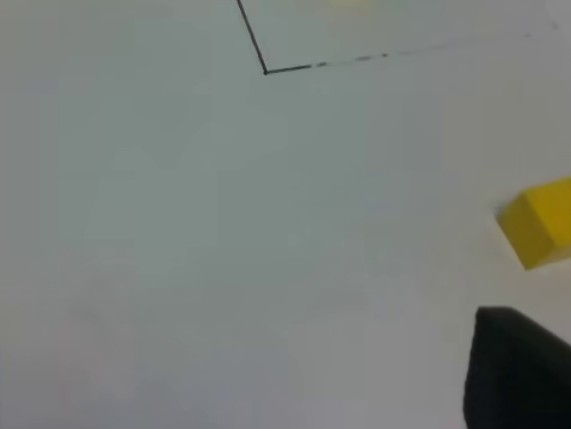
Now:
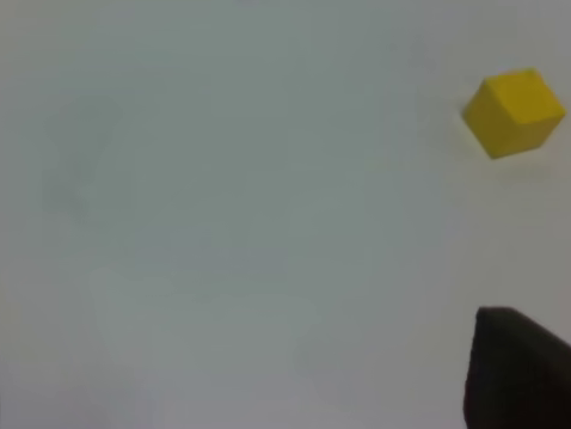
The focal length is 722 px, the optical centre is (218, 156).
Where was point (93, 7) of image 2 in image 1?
[114, 88]
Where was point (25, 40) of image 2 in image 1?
[44, 128]
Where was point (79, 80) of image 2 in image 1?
[99, 175]
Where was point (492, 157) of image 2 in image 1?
[527, 267]
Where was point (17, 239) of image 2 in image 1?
[34, 364]
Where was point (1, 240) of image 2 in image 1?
[18, 365]
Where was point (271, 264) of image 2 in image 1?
[294, 392]
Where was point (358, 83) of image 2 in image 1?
[389, 176]
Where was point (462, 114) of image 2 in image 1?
[497, 216]
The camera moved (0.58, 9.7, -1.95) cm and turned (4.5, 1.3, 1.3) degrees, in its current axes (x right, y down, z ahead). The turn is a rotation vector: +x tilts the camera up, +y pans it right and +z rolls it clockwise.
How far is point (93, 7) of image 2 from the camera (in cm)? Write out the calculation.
In image 1: (114, 88)
Lens distortion: small
Without the rotation = (114, 88) rotated by (-4.5, -1.3, -1.3) degrees = (97, 147)
Shift in y = 147 − 7 = 140 px
Pixels from centre = 147 − 156 = -9 px
Depth = (focal length × move down − pixels from centre × move ahead) ÷ shift = (722 × 9.7 − (-9) × (-1.95)) ÷ 140 = (7003.4 − 17.55) ÷ 140 = 6985.85 ÷ 140 = 49.9 cm
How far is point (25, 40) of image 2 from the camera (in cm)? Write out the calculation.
In image 1: (44, 128)
Lens distortion: small
Without the rotation = (44, 128) rotated by (-4.5, -1.3, -1.3) degrees = (27, 189)
Shift in y = 189 − 40 = 149 px
Pixels from centre = 189 − 156 = 33 px
Depth = (focal length × move down − pixels from centre × move ahead) ÷ shift = (722 × 9.7 − 33 × (-1.95)) ÷ 149 = (7003.4 − (-64.35)) ÷ 149 = 7067.75 ÷ 149 = 47.4 cm
